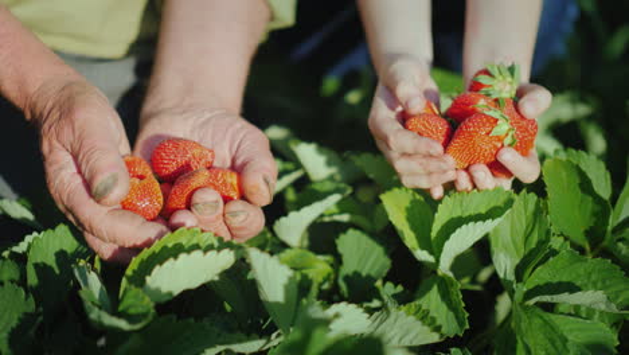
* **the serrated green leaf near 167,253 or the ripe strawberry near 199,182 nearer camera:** The serrated green leaf.
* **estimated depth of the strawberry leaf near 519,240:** 53.3 cm.
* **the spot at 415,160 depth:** 58.9 cm.
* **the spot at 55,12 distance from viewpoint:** 69.2 cm.
